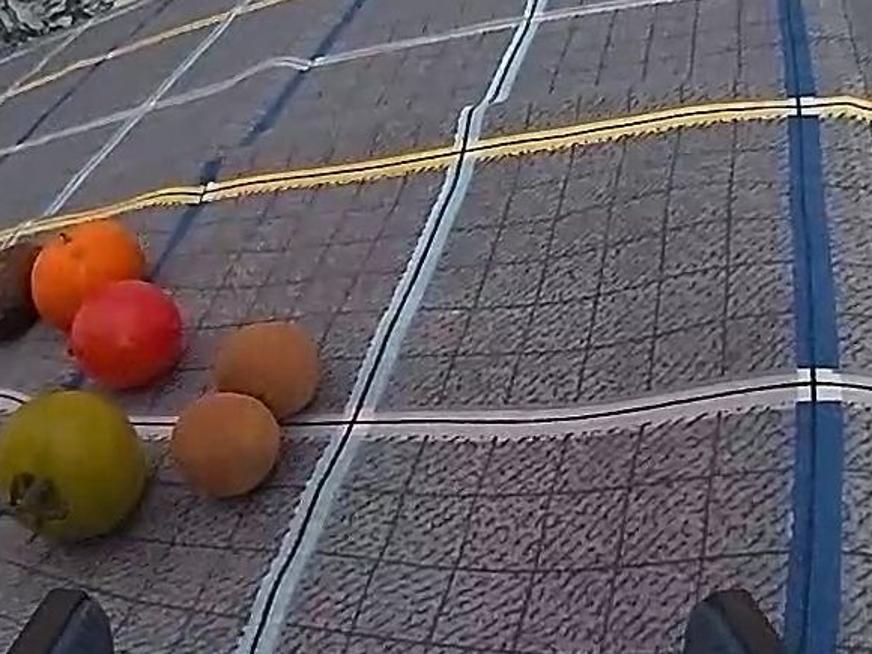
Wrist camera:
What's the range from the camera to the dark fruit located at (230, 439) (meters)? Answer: About 0.201 m.
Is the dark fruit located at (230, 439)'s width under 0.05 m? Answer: Yes.
